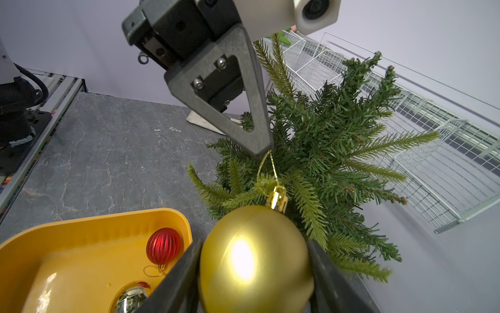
is the ribbed red ornament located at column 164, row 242 too wide for a gripper opening of 78 millimetres? Return a boolean.
Answer: false
Is the ribbed red ornament on the right-hand or left-hand side of the gold bauble in this picture?
Answer: left
With respect to the camera, is the ribbed red ornament moved farther or closer when it's brought to the gold bauble?
Answer: closer
